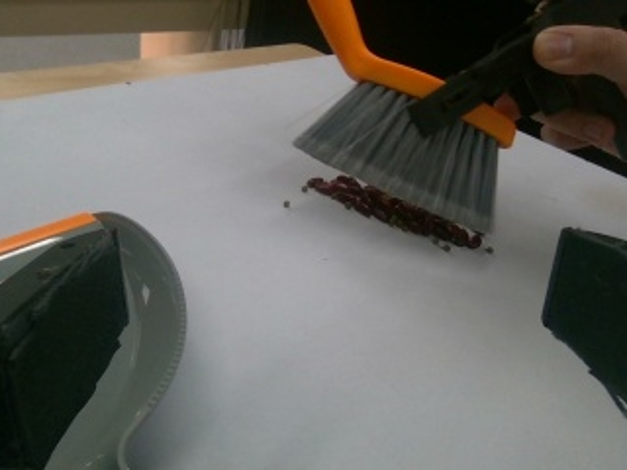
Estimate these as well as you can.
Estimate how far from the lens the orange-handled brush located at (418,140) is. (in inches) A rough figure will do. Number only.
11
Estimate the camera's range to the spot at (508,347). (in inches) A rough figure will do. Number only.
10
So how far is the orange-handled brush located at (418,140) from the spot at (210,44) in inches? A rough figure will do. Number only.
67
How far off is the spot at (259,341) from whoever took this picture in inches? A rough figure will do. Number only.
9
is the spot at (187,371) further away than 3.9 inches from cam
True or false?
True
